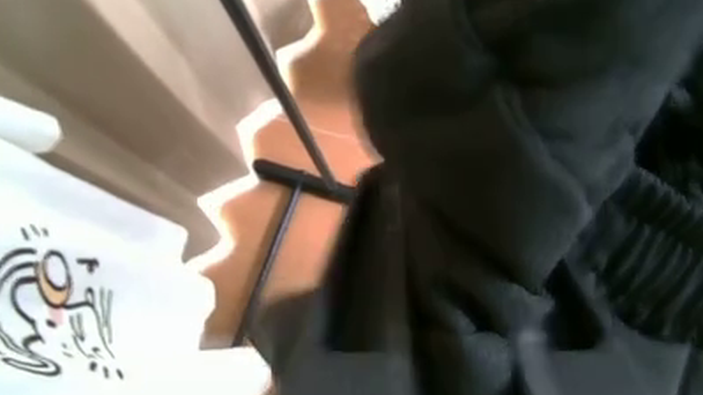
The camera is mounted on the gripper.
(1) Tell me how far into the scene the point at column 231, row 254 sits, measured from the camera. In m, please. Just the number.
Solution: 1.35
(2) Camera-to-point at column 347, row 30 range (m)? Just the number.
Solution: 1.52
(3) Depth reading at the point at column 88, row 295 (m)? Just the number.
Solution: 0.62
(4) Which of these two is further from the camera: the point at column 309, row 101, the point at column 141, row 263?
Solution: point at column 309, row 101
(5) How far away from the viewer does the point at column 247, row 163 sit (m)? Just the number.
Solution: 1.38
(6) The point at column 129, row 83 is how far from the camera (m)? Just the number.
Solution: 0.92
